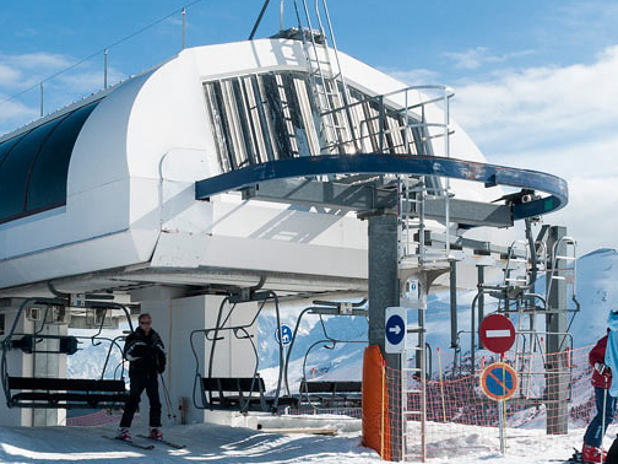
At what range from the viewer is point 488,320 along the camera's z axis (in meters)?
15.5

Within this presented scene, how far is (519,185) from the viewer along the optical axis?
16.6m

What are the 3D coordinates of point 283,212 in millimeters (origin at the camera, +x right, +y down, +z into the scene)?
(-410, -313, 19571)

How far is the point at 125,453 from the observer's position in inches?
666

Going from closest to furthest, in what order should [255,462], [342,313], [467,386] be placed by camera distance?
1. [255,462]
2. [467,386]
3. [342,313]

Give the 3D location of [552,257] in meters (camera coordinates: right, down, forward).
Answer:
(3.82, 0.39, 18.44)

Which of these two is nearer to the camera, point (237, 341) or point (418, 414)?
point (418, 414)

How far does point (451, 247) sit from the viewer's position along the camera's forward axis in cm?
1788

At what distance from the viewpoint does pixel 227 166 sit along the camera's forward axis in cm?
1939

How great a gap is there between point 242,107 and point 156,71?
1612mm

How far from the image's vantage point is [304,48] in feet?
68.8

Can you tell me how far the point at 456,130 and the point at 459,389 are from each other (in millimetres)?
5650

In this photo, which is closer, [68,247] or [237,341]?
[68,247]

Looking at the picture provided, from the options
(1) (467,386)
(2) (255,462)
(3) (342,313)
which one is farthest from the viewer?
(3) (342,313)

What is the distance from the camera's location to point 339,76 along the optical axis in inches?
824

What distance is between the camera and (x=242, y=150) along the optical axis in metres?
19.6

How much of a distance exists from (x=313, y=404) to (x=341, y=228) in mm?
3062

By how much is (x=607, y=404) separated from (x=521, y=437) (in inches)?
192

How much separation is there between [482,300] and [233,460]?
4977mm

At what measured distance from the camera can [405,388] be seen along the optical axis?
1550 cm

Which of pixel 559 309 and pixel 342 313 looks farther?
pixel 342 313

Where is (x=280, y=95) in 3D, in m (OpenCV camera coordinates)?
(-0.50, -2.40, 20.85)

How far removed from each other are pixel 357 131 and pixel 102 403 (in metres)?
7.00
